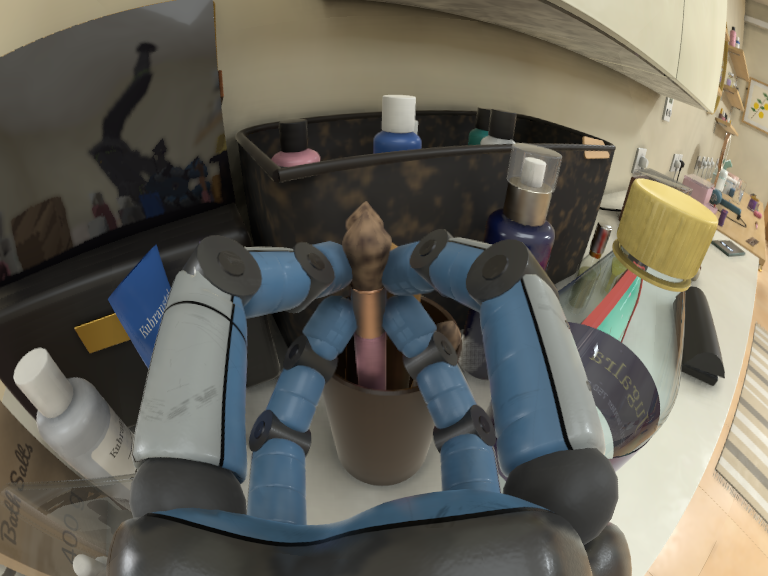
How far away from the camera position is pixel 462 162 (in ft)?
0.78

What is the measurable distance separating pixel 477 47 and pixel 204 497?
0.53 meters

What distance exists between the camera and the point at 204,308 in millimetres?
59

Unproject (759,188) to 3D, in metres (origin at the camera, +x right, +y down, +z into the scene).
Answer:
(3.273, -0.867, 1.639)

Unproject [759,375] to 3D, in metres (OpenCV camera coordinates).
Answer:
(2.261, 0.527, 1.148)

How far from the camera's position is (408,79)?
1.233 feet

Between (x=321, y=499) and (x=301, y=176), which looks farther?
(x=321, y=499)

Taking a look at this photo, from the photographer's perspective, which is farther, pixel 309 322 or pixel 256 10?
pixel 256 10

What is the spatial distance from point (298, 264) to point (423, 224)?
0.17 m

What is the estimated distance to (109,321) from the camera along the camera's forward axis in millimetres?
184

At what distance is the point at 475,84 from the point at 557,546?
1.717ft

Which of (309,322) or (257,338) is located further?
(257,338)

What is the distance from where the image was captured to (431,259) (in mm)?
102

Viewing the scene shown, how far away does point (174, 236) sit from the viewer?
20.7 cm

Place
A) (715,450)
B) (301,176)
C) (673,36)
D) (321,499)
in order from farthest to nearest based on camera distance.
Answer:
1. (715,450)
2. (673,36)
3. (321,499)
4. (301,176)

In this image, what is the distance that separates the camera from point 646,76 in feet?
1.54

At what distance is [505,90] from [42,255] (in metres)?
0.60

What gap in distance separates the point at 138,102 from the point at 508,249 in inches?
9.99

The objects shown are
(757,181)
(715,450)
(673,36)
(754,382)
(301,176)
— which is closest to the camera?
(301,176)

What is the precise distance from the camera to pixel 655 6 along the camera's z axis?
25.0 cm

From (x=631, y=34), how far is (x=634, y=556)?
52.4 cm

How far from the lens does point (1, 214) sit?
0.14 metres

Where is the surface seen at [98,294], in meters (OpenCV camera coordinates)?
(-0.187, 0.004, 0.174)
